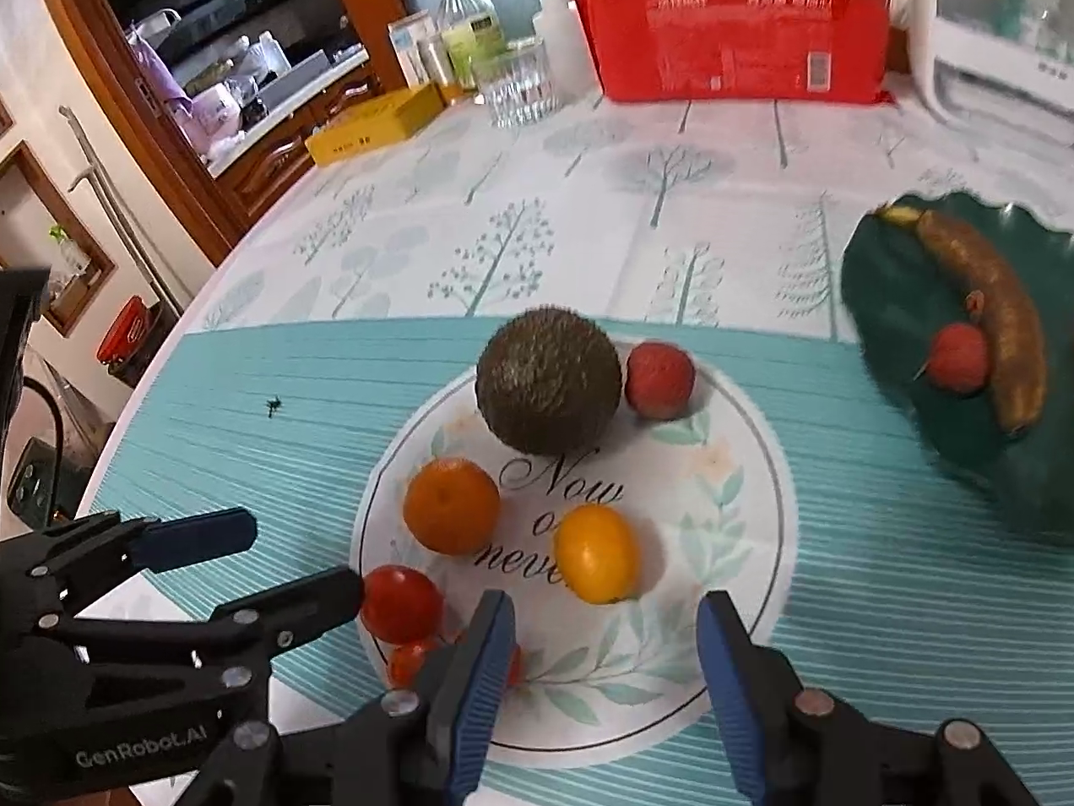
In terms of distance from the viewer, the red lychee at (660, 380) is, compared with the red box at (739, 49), closer.
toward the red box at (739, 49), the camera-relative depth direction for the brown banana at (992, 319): farther
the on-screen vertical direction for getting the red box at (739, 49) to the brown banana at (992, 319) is down
